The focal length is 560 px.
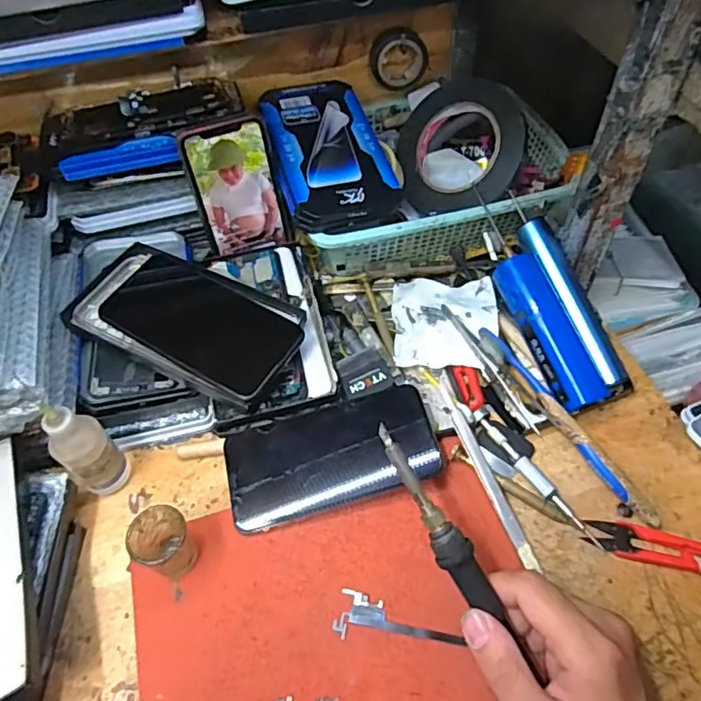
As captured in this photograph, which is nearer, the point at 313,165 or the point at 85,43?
the point at 85,43

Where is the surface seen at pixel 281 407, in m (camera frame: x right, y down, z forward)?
(-0.054, 0.044, 0.438)

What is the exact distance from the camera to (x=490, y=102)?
492 mm

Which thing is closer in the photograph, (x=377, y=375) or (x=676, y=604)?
(x=676, y=604)

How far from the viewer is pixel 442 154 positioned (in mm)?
559

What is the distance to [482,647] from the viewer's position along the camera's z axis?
30.3cm

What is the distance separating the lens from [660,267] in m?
0.618

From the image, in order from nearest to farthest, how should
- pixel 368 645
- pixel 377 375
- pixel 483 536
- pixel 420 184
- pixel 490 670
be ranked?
pixel 490 670, pixel 368 645, pixel 483 536, pixel 377 375, pixel 420 184

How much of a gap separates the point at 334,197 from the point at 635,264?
0.373m

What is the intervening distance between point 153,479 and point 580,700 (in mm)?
314

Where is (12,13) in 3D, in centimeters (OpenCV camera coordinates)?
(-22.8, -22.7, 36.7)

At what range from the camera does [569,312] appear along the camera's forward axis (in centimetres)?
45.3

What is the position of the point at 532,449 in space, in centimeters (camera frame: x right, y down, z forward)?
(14.1, 7.6, 43.5)

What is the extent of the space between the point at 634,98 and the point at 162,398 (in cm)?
39.7

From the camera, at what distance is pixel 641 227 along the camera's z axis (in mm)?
684

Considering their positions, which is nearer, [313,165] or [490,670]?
[490,670]

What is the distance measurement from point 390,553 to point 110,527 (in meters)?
0.204

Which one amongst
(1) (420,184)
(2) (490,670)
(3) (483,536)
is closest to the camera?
(2) (490,670)

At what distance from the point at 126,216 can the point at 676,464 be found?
50.6 centimetres

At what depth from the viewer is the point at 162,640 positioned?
36.7 cm

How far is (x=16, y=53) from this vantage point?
39.2 cm

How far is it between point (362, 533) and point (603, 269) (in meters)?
0.430

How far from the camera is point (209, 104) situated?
47.7 cm
